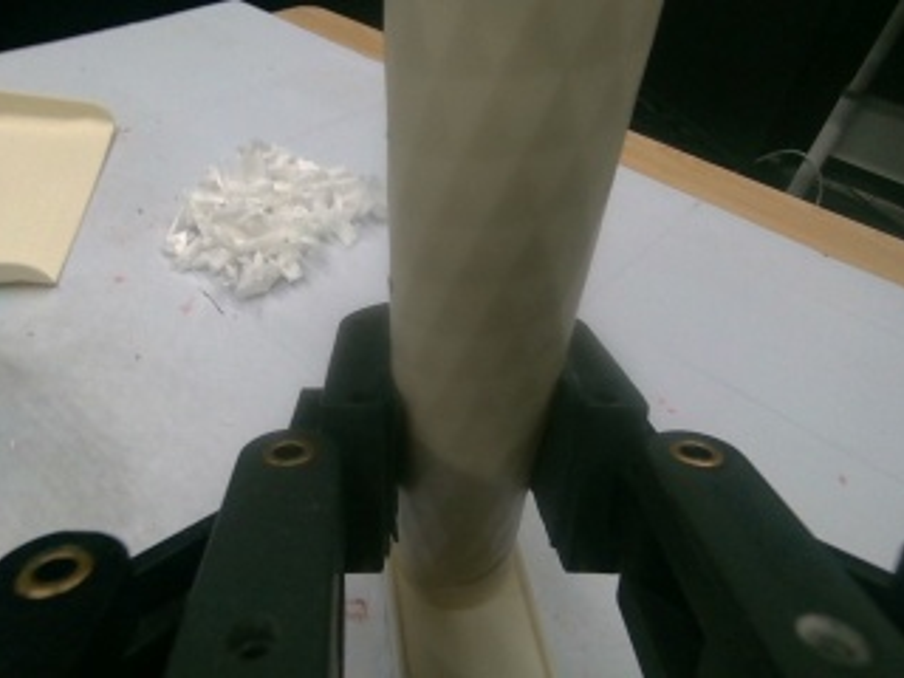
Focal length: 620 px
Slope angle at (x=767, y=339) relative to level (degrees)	0
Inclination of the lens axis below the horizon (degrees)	44
